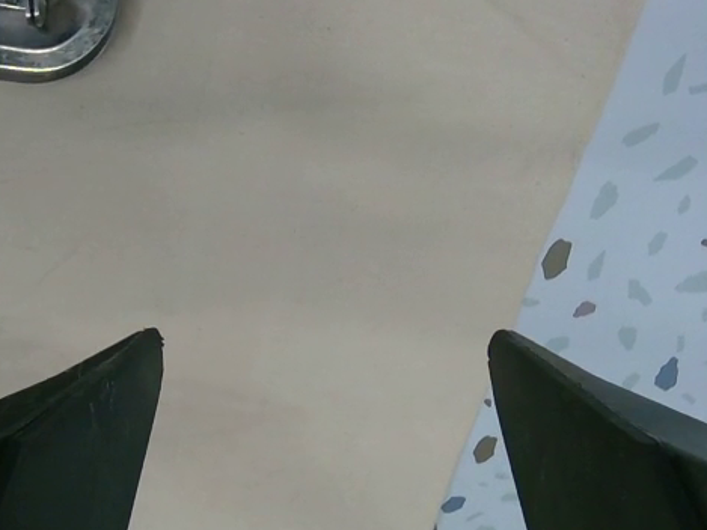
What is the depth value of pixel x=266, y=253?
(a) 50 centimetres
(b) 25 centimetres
(b)

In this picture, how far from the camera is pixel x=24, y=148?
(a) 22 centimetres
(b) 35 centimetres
(a)

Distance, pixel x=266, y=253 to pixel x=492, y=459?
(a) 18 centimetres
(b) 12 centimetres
(a)

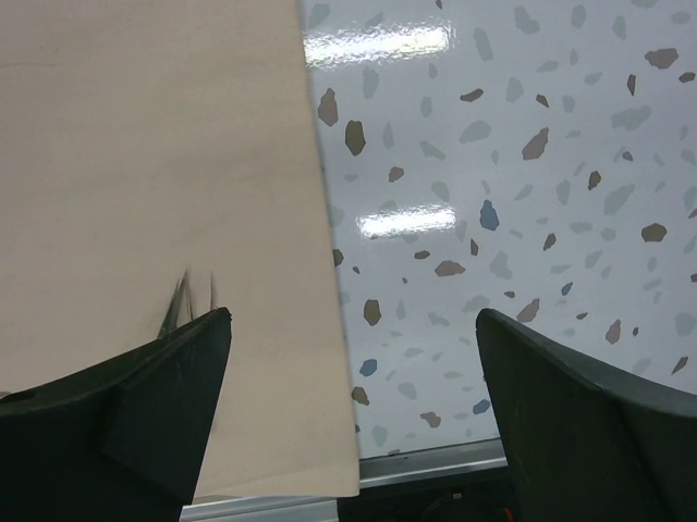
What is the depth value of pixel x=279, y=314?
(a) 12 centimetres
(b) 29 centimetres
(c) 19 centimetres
(b)

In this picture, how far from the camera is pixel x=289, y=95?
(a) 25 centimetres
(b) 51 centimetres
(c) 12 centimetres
(a)

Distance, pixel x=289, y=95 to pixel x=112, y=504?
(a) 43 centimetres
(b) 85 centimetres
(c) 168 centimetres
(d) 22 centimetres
(d)

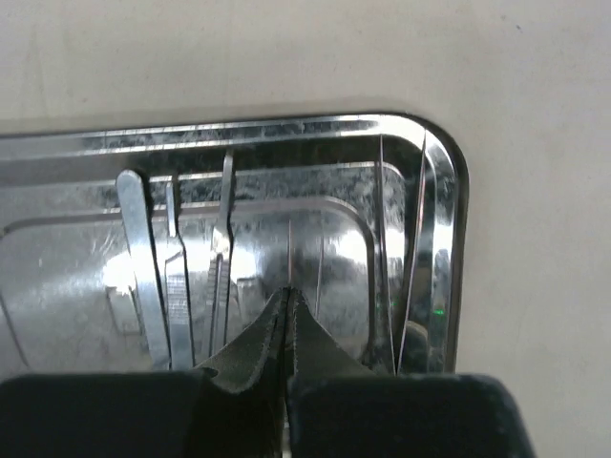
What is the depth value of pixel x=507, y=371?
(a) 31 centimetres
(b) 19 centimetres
(b)

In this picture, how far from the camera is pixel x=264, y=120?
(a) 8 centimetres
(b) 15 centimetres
(b)

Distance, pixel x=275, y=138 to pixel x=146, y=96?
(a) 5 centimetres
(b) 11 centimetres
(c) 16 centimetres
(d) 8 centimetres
(a)

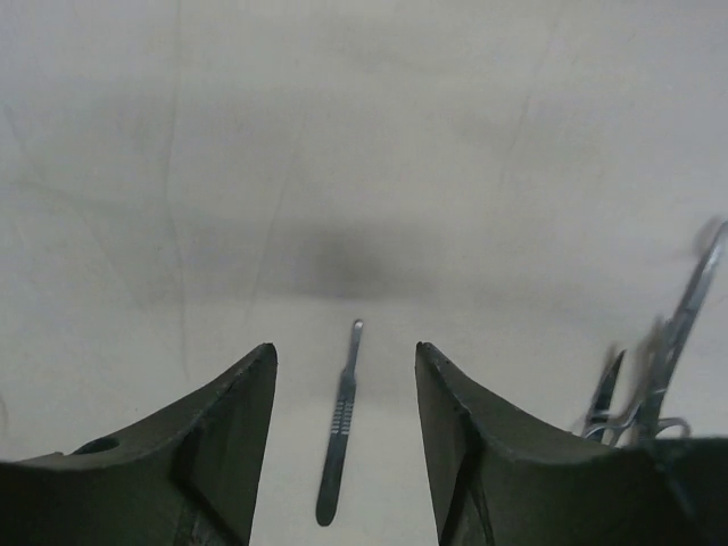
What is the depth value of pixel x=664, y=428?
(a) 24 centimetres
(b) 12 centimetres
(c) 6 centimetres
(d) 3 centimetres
(a)

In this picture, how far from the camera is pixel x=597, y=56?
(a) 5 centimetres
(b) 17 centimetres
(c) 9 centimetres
(b)

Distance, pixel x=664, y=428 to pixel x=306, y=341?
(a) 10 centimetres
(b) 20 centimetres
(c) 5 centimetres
(b)

